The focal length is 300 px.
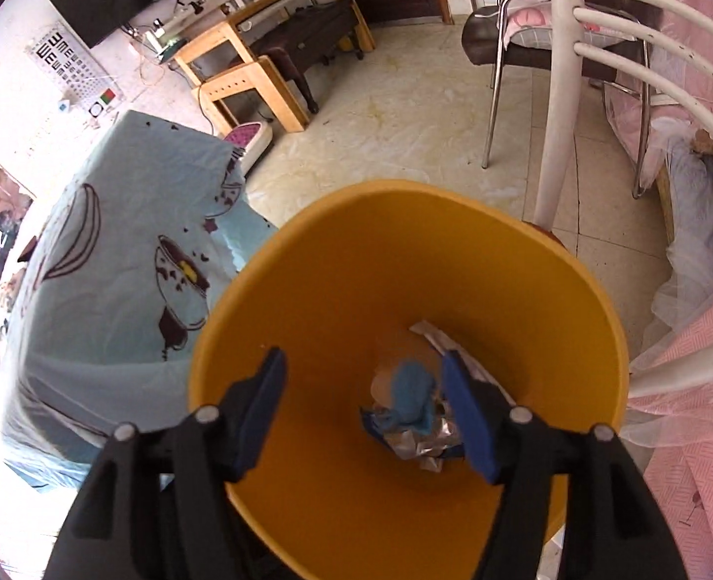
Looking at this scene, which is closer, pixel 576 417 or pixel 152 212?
pixel 576 417

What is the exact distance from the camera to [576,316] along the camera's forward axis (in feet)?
0.409

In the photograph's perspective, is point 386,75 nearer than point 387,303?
No

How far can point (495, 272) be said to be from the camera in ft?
0.582

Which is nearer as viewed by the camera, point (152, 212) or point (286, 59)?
point (152, 212)

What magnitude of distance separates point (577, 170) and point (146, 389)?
3.905ft

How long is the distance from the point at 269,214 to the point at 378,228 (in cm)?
109.6

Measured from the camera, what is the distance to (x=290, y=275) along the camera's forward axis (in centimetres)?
19.7

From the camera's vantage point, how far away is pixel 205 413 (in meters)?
0.072

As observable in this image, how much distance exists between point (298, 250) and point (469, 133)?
1.113 metres

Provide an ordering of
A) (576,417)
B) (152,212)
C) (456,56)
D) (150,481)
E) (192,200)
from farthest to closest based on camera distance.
1. (456,56)
2. (192,200)
3. (152,212)
4. (576,417)
5. (150,481)

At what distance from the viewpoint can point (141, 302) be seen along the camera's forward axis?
8.41 inches

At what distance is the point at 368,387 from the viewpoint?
326 mm

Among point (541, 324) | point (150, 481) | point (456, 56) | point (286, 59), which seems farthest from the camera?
point (456, 56)

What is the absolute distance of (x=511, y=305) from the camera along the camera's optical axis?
189 mm

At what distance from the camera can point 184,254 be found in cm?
31.0

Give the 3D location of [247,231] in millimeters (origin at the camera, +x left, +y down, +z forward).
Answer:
(200, -107, 526)

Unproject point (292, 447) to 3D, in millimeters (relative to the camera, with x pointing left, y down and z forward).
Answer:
(50, 120, 207)

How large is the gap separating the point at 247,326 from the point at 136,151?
0.927 ft

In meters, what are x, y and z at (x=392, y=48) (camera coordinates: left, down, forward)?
(-0.236, -1.644, 1.580)

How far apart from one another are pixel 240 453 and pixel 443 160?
111.4cm

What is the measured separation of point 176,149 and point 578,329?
49.1 cm

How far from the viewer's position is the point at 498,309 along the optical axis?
209 mm
